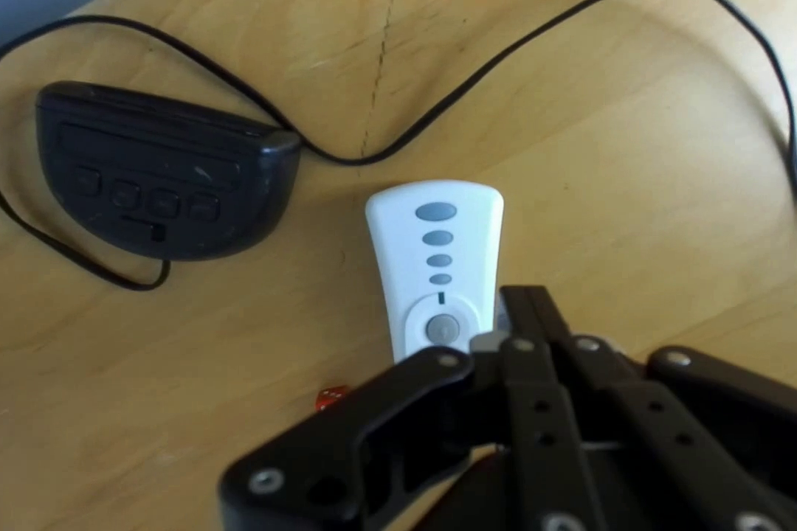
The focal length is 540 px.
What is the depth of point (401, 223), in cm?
23.6
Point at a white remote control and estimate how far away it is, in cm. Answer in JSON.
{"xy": [434, 218], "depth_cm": 23.5}
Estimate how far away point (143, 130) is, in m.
0.207
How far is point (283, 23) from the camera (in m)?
0.241
